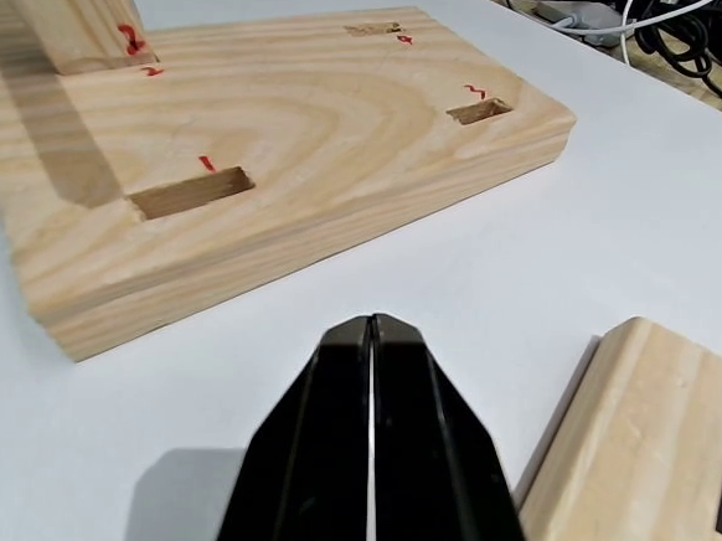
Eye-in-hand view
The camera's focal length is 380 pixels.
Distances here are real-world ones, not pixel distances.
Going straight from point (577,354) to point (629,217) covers 9.7 cm.
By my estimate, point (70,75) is 15.7 cm from the camera.
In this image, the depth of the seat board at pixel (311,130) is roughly 15.6 cm.
